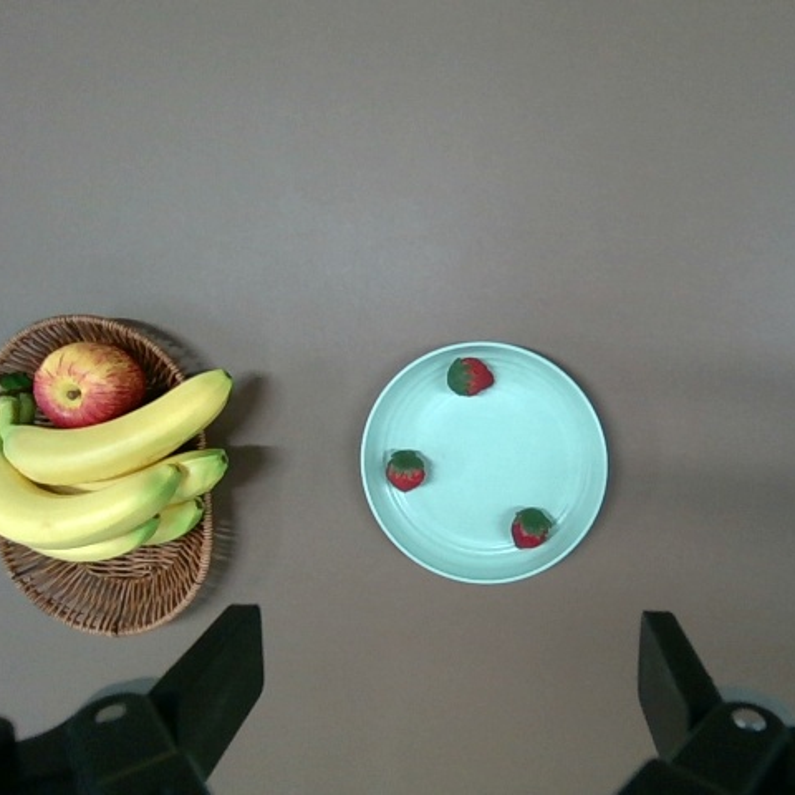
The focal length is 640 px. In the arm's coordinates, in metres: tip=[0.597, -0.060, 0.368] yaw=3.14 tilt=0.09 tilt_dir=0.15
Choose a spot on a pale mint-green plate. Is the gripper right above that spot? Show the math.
Pale mint-green plate: at (517, 446)
Going straight down, the gripper lands at: (521, 434)
Offset right in the picture ≈ -0.003 m
Offset up in the picture ≈ -0.010 m
Picture right, in the arm's axes = (cos(yaw), sin(yaw)) = (cos(3.14), sin(3.14)) = (-1.000, 0.002)
Picture up, in the arm's axes = (-sin(yaw), cos(yaw)) = (-0.002, -1.000)
Move = offset right × picture right + offset up × picture up = -0.003 × (-1.000, 0.002) + (-0.010) × (-0.002, -1.000) = (0.003, 0.010) m
Target = tip + move = (0.597, -0.060) + (0.003, 0.010) = (0.600, -0.050) m
Length of the move = √(0.003² + 0.010²) = 0.010 m
Lined up (within 0.02 m)? 0.010 < 0.02, so yes
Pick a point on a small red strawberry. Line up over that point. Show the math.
Small red strawberry: at (471, 376)
Going straight down, the gripper lands at: (521, 434)
Offset right in the picture ≈ -0.037 m
Offset up in the picture ≈ 0.050 m
Picture right, in the arm's axes = (cos(yaw), sin(yaw)) = (cos(3.14), sin(3.14)) = (-1.000, 0.002)
Picture up, in the arm's axes = (-sin(yaw), cos(yaw)) = (-0.002, -1.000)
Move = offset right × picture right + offset up × picture up = -0.037 × (-1.000, 0.002) + 0.050 × (-0.002, -1.000) = (0.037, -0.050) m
Target = tip + move = (0.597, -0.060) + (0.037, -0.050) = (0.634, -0.110) m
Length of the move = √(0.037² + (-0.050)²) = 0.062 m
Lined up to begin with (within 0.02 m)? 0.062 ≥ 0.02, so no
